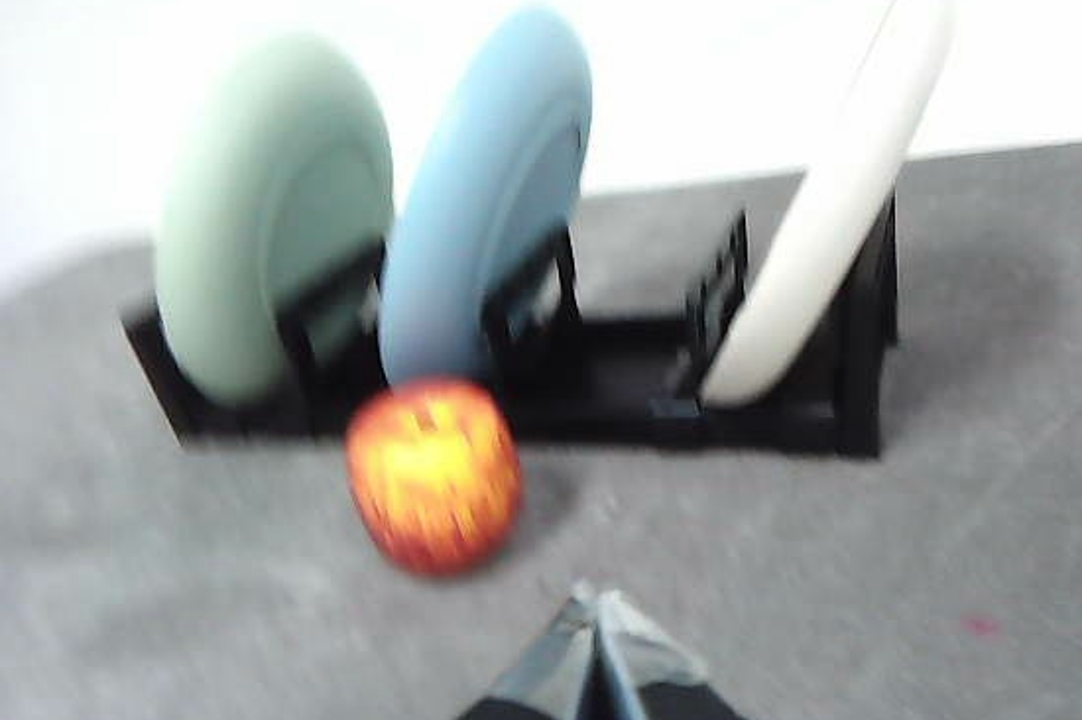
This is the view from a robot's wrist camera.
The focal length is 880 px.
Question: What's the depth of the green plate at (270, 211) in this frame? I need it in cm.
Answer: 42.2cm

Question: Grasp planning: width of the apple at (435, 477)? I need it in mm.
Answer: 67mm

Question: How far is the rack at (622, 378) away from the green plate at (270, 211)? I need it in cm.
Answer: 19.3cm

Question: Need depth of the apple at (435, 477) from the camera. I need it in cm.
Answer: 33.6cm

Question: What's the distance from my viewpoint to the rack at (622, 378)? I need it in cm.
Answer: 48.0cm

